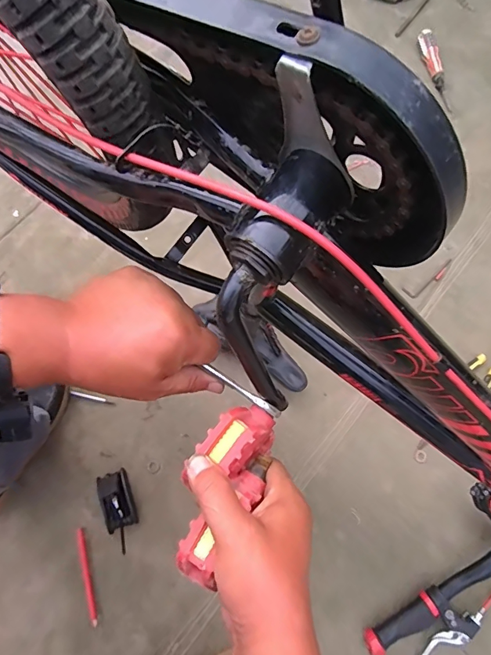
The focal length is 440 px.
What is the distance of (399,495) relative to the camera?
0.693 meters

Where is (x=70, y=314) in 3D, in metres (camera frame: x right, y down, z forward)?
(-0.118, -0.009, 0.296)

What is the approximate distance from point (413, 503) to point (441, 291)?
37.3 centimetres

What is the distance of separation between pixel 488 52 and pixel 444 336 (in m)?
0.618

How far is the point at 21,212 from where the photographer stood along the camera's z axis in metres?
0.834

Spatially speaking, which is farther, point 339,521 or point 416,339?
point 339,521

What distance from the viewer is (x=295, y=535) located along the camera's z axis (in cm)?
28.2

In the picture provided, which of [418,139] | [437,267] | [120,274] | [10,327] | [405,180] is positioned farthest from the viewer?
[437,267]

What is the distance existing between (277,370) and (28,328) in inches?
19.04

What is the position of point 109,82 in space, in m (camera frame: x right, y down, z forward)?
(-0.078, -0.140, 0.251)

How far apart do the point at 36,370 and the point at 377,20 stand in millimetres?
1050

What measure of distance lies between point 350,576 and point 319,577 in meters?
0.047

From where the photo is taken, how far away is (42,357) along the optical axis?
272mm

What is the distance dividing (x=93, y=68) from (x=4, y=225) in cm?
70.0

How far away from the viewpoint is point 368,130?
0.722ft

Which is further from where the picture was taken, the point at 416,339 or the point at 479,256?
the point at 479,256

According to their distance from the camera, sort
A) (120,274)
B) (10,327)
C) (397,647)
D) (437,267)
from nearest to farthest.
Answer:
(10,327), (120,274), (397,647), (437,267)

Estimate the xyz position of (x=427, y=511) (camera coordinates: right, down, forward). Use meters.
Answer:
(0.280, 0.282, 0.672)

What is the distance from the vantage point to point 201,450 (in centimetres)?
30.9

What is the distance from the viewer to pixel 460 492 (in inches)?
25.98

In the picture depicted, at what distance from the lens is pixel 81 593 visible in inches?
25.80

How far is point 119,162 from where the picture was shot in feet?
0.853

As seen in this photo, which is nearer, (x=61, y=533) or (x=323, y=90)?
(x=323, y=90)
